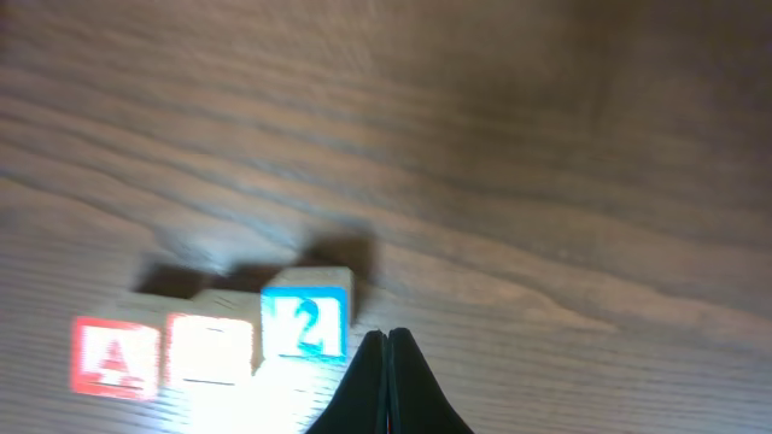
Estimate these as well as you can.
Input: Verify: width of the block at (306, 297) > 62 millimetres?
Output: no
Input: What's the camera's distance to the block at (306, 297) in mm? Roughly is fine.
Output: It's roughly 137 millimetres from the lens.
